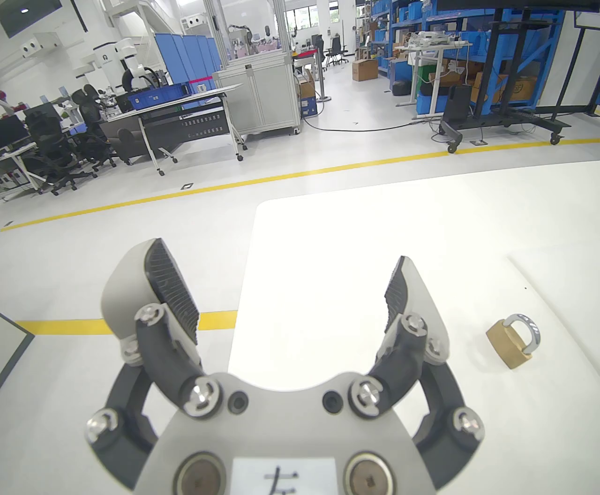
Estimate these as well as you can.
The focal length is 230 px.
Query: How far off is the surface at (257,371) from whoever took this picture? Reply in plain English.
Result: It's about 0.27 meters away.
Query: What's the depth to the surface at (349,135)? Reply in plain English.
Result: Around 2.57 meters.
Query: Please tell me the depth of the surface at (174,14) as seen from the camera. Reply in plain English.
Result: 4.69 meters from the camera.
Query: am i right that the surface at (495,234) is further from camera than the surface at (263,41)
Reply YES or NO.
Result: NO.
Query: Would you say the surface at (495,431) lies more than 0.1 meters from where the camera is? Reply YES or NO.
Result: YES.
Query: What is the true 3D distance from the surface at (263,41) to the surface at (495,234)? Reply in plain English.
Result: Somewhere around 3.35 meters.
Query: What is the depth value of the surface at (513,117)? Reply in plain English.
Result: It's roughly 1.88 meters from the lens.
